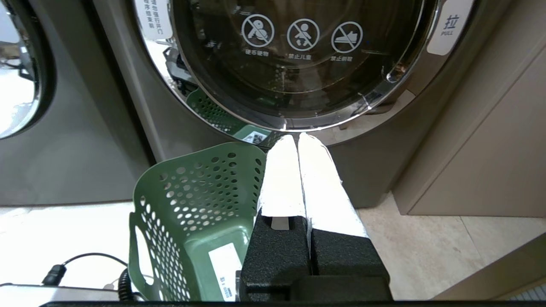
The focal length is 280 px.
- depth from camera for the spot at column 151, row 44
(Unit: cm)
- That's 44.7 cm.
- Is the spot at column 323, row 113 located more distant from the camera compared to the spot at column 396, row 203?
- No.
- Kindly provide the distance between the spot at column 151, row 44 and the spot at column 323, row 113. (Unit: cm)
- I get 33.3 cm.
- Estimate the distance from the camera to the spot at column 480, row 288. (Unit: cm)
- Approximately 43.0 cm.
